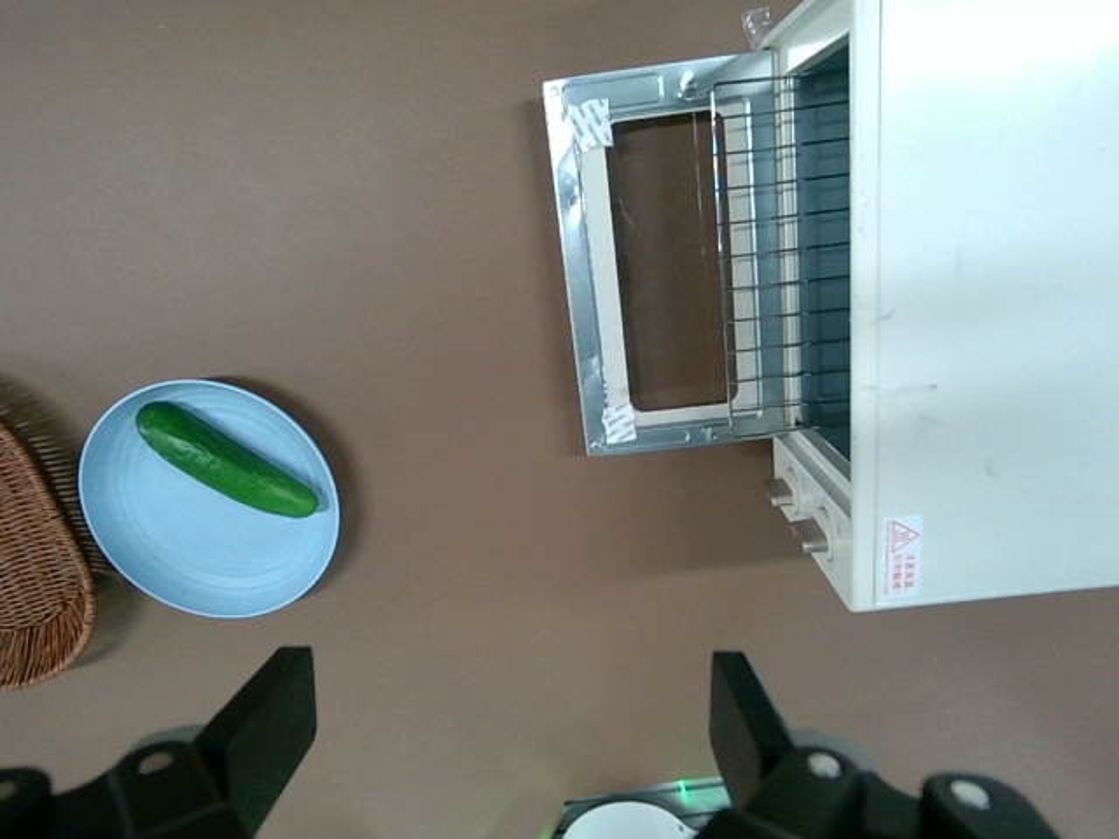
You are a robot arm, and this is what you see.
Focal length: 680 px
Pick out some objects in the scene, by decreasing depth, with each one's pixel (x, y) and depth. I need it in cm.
1. light blue plate: [194, 549], 61.7 cm
2. brown wicker basket: [48, 602], 61.6 cm
3. green cucumber: [186, 441], 55.3 cm
4. white toaster oven: [873, 242], 34.7 cm

